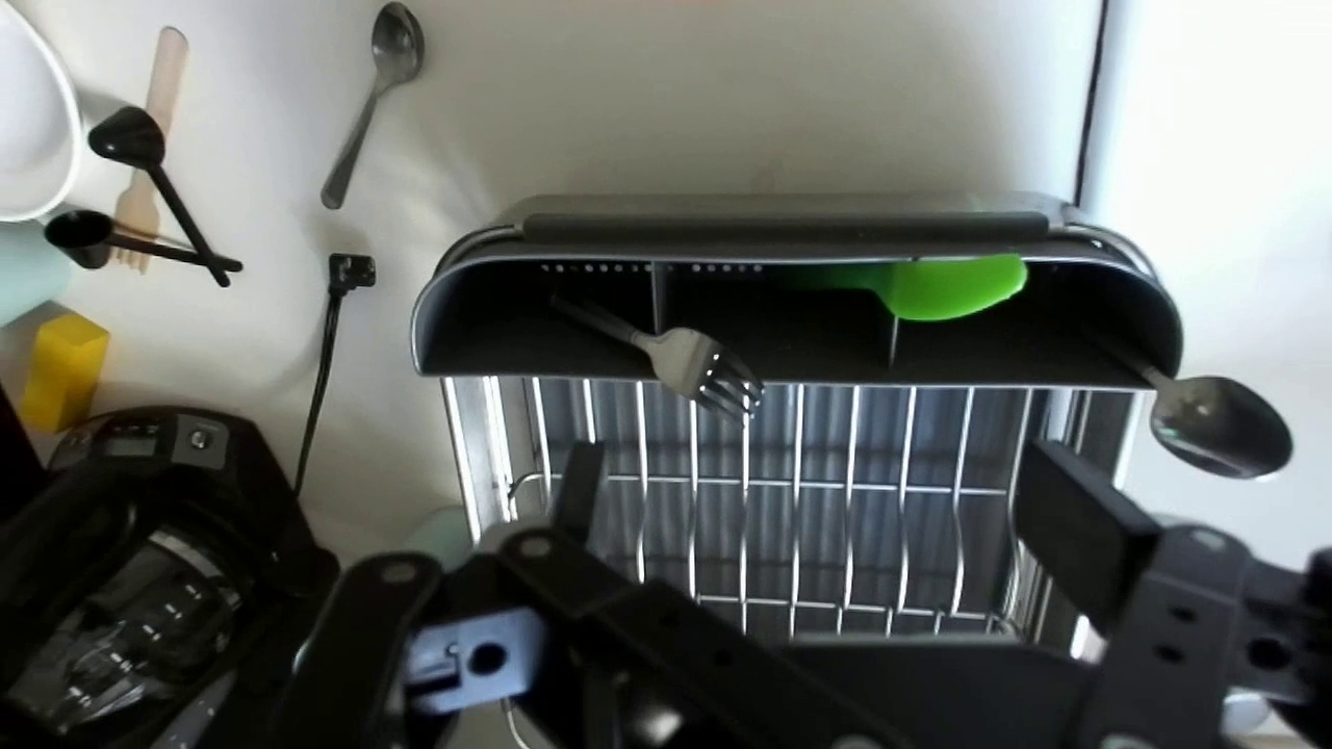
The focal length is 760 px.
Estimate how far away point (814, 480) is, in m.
0.455
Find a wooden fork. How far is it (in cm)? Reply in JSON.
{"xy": [156, 100], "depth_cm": 44.9}
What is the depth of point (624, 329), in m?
0.325
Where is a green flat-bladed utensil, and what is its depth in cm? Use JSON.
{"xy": [957, 287], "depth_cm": 29.4}
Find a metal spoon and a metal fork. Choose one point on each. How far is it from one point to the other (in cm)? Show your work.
Metal spoon: pixel (1220, 424), depth ≈ 27.5 cm
Metal fork: pixel (689, 359), depth ≈ 30.8 cm
Difference in the image plane ≈ 19.2 cm
Depth difference = 30.8 − 27.5 = 3.3 cm
Straight-line distance = √(difference in the image plane² + depth difference²) = √(19.2² + 3.3²) = 19.5 cm
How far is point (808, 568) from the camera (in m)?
0.481
